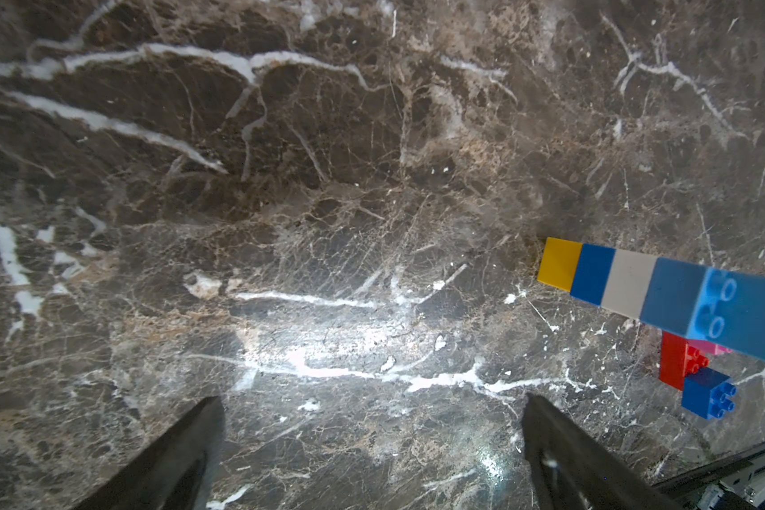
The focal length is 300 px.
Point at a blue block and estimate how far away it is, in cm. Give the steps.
Location: (595, 258)
Edge pixels: (584, 300), (599, 246)
Span in the image = √((599 − 584)² + (300 − 246)²) = 56 px
True span ≈ 3.1 cm
Depth = focal length × true span / span in the image = 300 × 3.1 / 56 = 16.6 cm
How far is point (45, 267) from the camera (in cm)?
13.0
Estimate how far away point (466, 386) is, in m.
0.22
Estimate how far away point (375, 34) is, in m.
0.16
